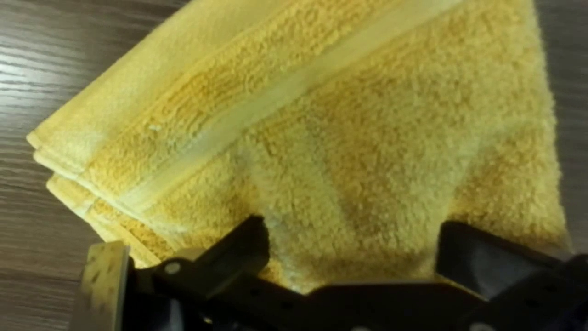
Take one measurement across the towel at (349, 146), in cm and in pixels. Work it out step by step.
Physical size ≈ 19.7 cm
Edge pixels: (32, 146), (555, 146)
Size in pixels = 555 - 32 = 523 px
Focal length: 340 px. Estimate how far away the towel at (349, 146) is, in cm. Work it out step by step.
Distance = focal length × physical size / size in pixels = 340 × 19.7 / 523 = 12.8 cm
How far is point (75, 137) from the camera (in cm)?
13.4
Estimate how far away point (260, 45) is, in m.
0.112
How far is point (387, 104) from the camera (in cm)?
11.5
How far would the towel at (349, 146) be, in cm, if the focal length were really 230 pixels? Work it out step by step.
Distance = focal length × physical size / size in pixels = 230 × 19.7 / 523 = 8.7 cm
